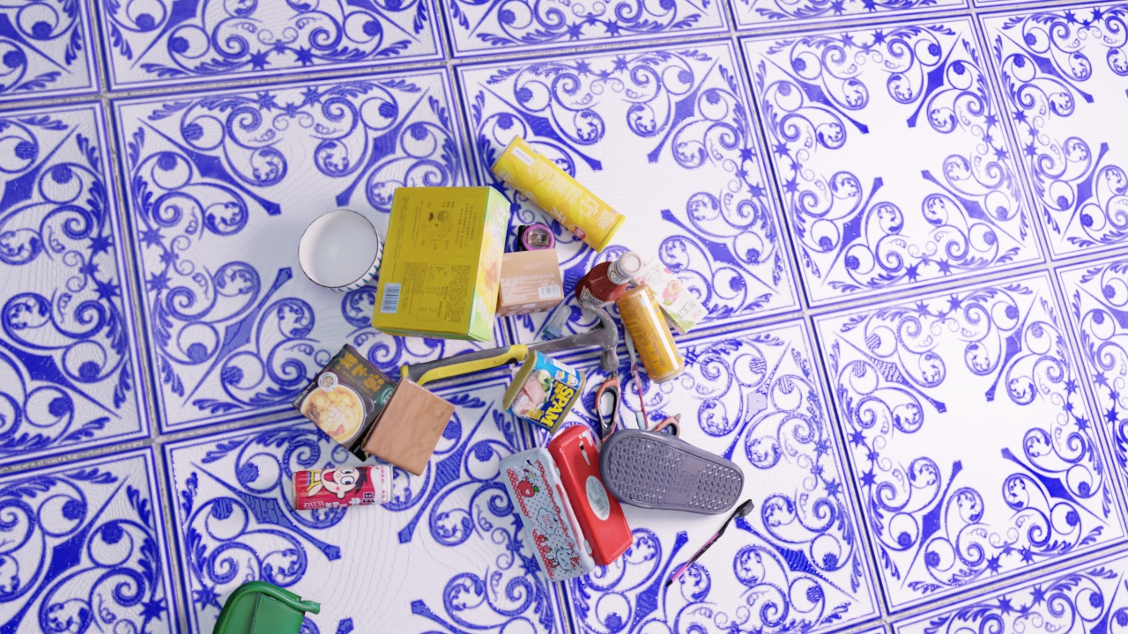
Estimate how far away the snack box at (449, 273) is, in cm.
113.0
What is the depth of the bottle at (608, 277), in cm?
116.4
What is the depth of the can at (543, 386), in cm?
116.8
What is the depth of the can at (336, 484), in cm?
110.9
